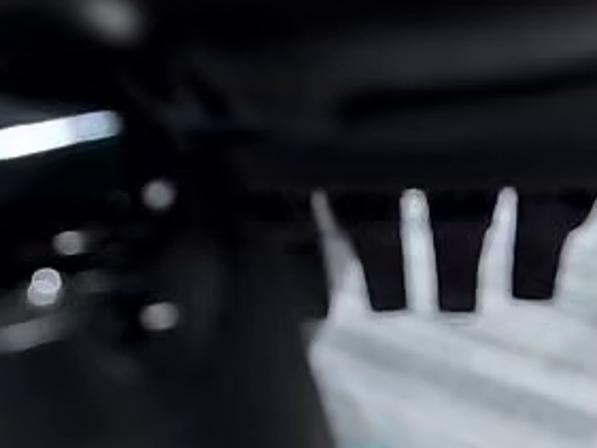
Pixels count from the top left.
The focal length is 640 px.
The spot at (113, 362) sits 0.070 m from the camera.
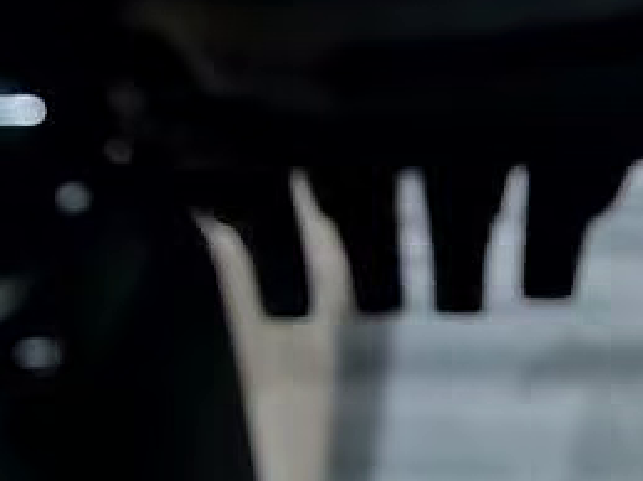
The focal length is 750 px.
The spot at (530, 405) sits 0.675 m from the camera.
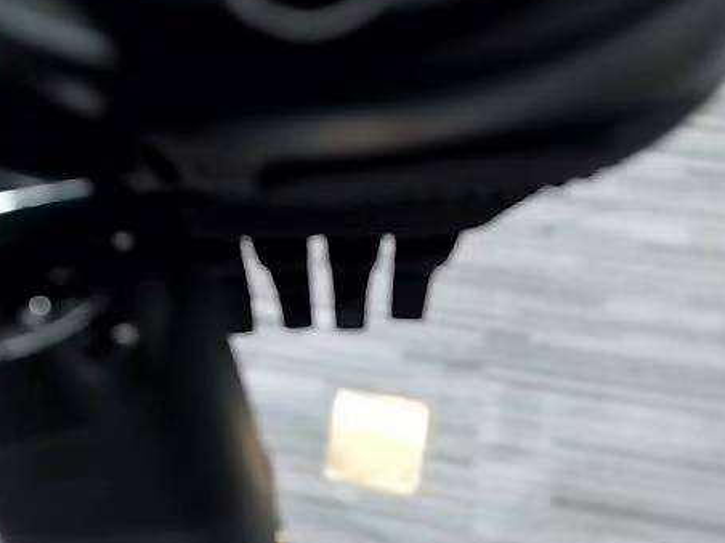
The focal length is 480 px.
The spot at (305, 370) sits 0.674 m from the camera.
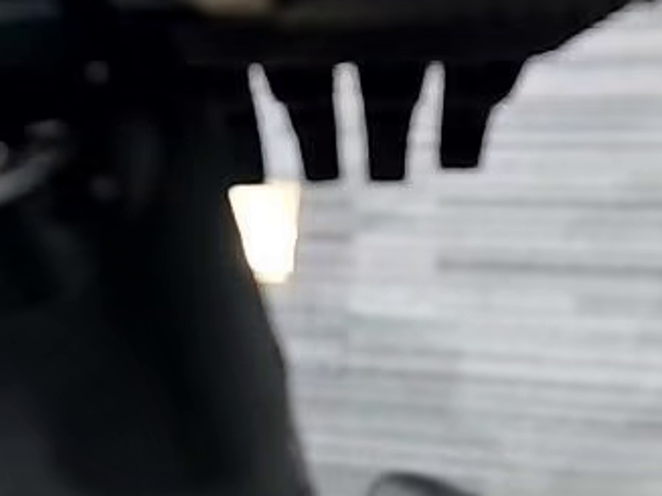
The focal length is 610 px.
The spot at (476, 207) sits 0.668 m from the camera.
